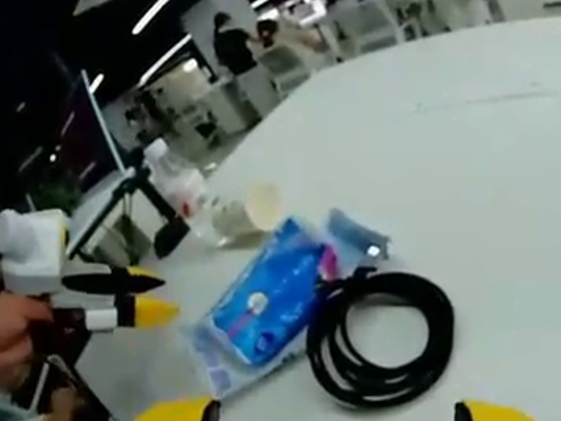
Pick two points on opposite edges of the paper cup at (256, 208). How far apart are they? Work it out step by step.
Real size ~ 9.6 cm
Edges: (214, 217), (282, 204)
Apparent size = sqrt((282 - 214)**2 + (217 - 204)**2) = 69 px
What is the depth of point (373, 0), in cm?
214.9
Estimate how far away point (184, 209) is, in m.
0.423
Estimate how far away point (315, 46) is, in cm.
263.8
